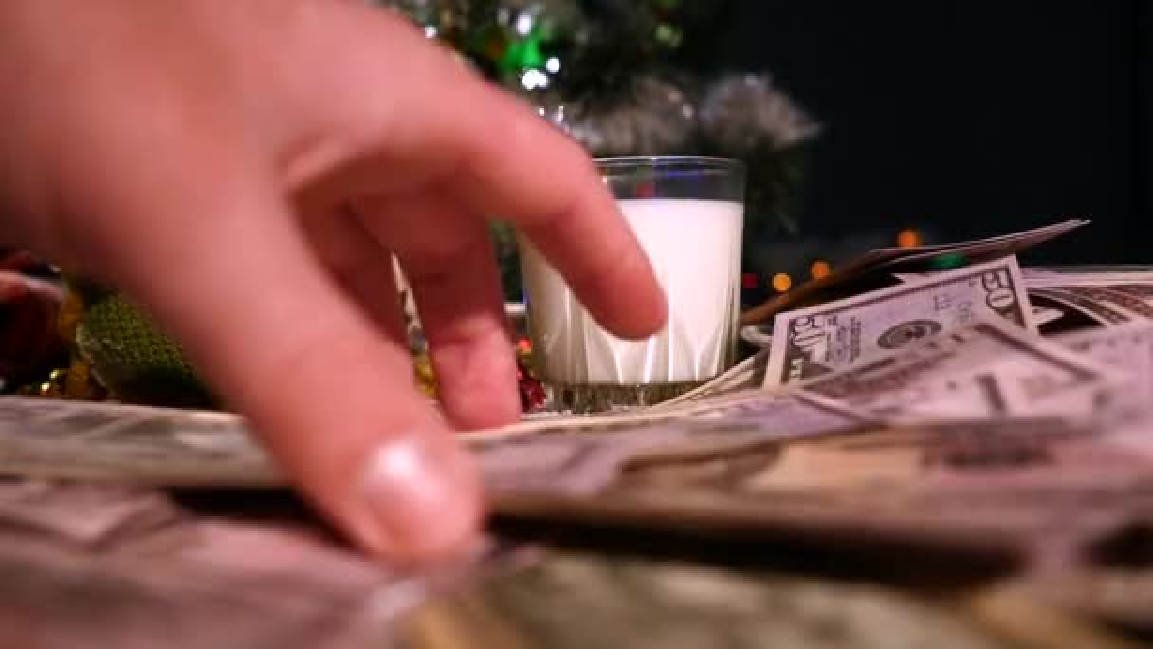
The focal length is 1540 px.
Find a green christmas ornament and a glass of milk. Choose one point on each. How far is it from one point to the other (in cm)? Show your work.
Green christmas ornament: at (133, 353), depth ≈ 61.5 cm
Glass of milk: at (685, 274), depth ≈ 62.2 cm
Difference across the image ≈ 22.3 cm
Depth difference = 62.2 - 61.5 = 0.7 cm
Total distance = sqrt(difference across the image^2 + depth difference^2) = sqrt(22.3^2 + 0.7^2) = 22.3 cm
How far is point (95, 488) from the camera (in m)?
0.430
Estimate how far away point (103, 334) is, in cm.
62.5
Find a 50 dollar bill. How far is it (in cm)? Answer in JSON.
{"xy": [894, 319], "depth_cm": 57.8}
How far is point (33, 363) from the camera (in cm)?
71.6
